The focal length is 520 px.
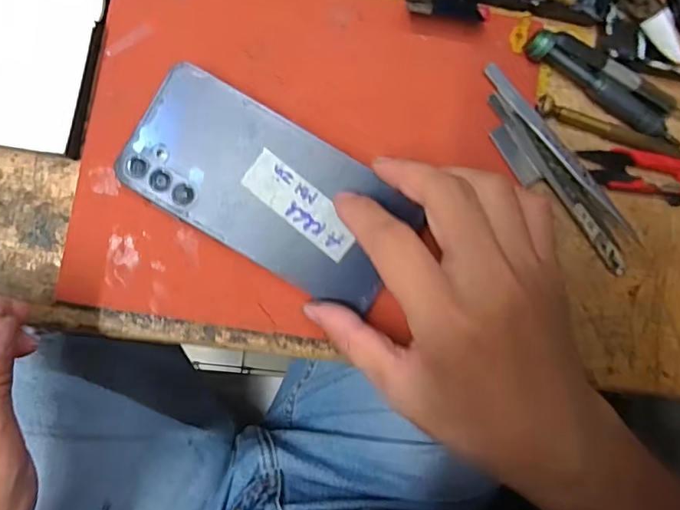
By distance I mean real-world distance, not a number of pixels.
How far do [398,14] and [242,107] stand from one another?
110 mm

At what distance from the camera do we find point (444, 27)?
0.300 meters

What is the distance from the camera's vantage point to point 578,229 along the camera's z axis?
0.317 meters

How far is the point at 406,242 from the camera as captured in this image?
223 mm

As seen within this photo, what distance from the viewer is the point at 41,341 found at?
325mm

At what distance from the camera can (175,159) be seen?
0.272 m

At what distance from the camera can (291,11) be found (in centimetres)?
28.9

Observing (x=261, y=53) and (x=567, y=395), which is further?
(x=261, y=53)

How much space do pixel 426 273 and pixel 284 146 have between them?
0.106 m

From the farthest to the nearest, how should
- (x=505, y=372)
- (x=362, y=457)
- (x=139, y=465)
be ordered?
(x=362, y=457) > (x=139, y=465) > (x=505, y=372)

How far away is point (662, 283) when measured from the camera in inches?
12.80

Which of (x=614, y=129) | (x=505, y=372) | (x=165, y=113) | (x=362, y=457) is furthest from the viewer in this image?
(x=362, y=457)

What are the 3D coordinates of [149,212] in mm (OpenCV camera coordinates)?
(-107, -24, 279)

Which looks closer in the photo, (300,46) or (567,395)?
(567,395)

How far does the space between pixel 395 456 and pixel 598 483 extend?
0.204 metres

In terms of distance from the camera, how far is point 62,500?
34.7 centimetres

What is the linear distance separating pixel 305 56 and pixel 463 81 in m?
0.094

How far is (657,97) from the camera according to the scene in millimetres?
313

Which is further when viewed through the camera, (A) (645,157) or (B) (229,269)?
(A) (645,157)

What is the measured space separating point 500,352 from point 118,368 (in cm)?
32.8

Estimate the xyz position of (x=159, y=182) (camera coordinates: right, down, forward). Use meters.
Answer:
(-0.099, -0.040, 0.273)

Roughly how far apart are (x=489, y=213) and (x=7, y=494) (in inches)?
9.35

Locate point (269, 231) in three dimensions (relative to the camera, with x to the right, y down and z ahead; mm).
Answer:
(-39, -13, 278)
